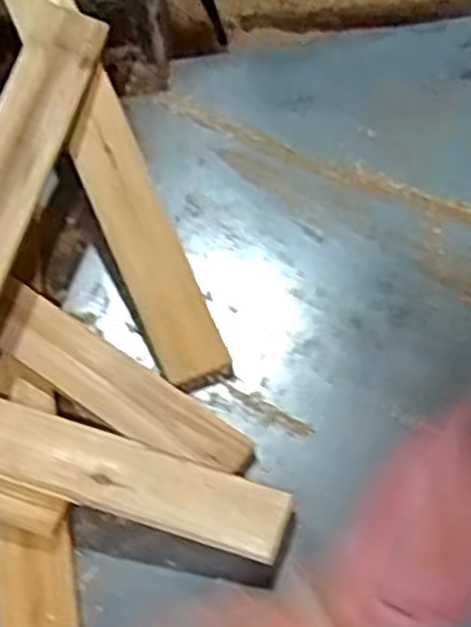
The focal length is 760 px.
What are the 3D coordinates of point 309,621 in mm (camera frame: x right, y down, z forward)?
(45, 187, 437)

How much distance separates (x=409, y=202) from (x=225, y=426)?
29.3 cm

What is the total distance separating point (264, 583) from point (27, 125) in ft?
1.442

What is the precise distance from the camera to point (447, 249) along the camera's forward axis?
723 mm

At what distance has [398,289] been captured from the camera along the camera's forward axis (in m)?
0.707

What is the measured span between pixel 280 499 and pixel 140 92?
1.578 feet

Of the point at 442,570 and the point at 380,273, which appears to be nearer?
the point at 442,570

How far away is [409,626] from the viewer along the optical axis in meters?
0.418

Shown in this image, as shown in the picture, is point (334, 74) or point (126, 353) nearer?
point (126, 353)

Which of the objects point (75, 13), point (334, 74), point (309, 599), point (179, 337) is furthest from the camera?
point (334, 74)

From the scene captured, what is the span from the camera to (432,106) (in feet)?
2.693

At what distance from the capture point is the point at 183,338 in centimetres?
67.6

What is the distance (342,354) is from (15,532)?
1.022 ft

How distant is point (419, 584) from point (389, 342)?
0.300 metres

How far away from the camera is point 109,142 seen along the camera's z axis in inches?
28.73

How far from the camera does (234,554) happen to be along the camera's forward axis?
567 mm

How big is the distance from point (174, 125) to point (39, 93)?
159 mm

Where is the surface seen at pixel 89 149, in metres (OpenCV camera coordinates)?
(-0.130, -0.140, 0.721)

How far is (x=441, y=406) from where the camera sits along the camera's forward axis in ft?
2.074

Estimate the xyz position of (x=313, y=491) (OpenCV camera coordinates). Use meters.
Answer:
(0.063, 0.145, 0.602)

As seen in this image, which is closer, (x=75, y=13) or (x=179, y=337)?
(x=179, y=337)

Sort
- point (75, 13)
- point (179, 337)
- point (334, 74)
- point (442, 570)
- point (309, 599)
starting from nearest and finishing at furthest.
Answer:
point (442, 570) < point (309, 599) < point (179, 337) < point (75, 13) < point (334, 74)

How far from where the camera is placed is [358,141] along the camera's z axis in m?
0.804
